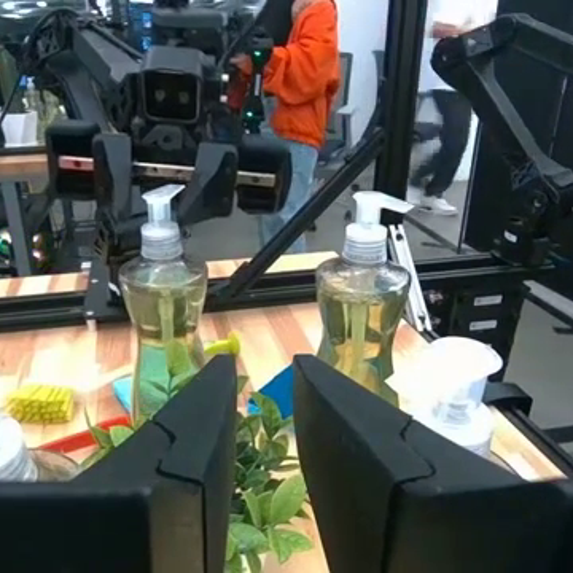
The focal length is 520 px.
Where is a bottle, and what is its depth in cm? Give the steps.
Pixel: (363, 284)
Endpoints: (317, 291), (406, 300)
Size in pixels = sqrt((406 - 317)^2 + (300 - 291)^2) = 89 px
Real size: about 6.0 cm
Depth = focal length * real size / size in pixels = 520 * 6.0 / 89 = 35.1 cm
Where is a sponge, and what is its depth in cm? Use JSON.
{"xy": [37, 405], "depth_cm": 52.1}
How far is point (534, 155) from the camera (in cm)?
71.4
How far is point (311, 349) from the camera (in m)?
0.622
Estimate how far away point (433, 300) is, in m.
0.765
